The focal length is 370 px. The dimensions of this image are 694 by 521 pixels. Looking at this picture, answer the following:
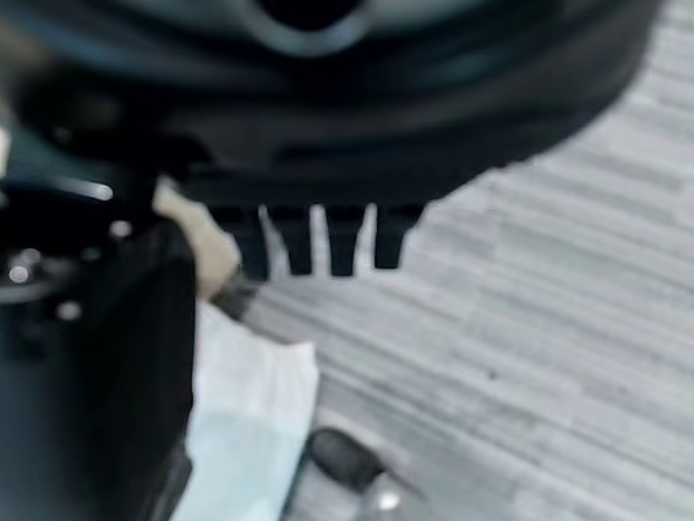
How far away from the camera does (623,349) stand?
1.830ft

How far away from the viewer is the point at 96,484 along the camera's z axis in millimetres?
72

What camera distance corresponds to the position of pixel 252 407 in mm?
433

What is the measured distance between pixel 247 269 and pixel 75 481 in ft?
0.223

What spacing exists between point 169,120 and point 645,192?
78.7 centimetres

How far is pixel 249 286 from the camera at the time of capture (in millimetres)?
642

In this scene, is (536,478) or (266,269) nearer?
(266,269)

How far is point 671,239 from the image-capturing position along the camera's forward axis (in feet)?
1.993

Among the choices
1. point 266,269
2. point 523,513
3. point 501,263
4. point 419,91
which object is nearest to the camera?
point 419,91

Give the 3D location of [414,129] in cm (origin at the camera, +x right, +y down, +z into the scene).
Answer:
(1.0, -2.0, 5.9)

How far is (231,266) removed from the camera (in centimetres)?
57.8

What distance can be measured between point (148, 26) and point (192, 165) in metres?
0.026

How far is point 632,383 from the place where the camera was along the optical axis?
54.1cm

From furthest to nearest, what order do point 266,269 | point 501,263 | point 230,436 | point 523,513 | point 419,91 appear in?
1. point 501,263
2. point 523,513
3. point 230,436
4. point 266,269
5. point 419,91

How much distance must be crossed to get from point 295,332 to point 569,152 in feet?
1.881

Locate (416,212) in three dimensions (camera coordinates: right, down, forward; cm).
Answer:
(1.9, -1.3, 10.1)

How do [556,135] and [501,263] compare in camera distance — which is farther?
[501,263]

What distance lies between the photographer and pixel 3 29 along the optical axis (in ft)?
0.147

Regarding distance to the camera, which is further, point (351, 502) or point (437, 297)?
point (437, 297)

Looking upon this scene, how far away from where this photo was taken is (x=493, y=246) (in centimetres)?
62.8

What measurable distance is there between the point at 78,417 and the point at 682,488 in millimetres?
714

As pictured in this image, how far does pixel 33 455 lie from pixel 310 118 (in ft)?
0.255

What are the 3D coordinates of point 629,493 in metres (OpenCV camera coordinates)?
(0.382, 0.315, 0.493)
